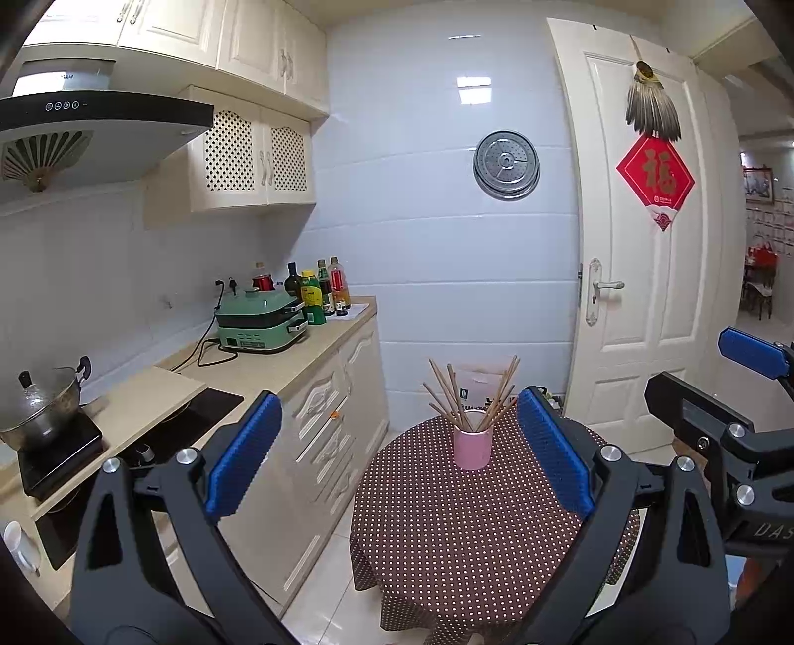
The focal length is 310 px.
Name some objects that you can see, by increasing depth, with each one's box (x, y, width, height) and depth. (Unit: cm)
pink cup: [453, 409, 40, 62]; 53.8 cm
wooden chopstick: [476, 355, 44, 77]; 56.1 cm
green electric cooker: [216, 288, 92, 65]; 96.9 cm
round gray lid: [473, 130, 67, 70]; 111.6 cm
green bottle: [301, 270, 25, 56]; 122.6 cm
dark glass bottle: [284, 262, 17, 36]; 124.3 cm
dark glass bottle: [317, 259, 17, 56]; 135.4 cm

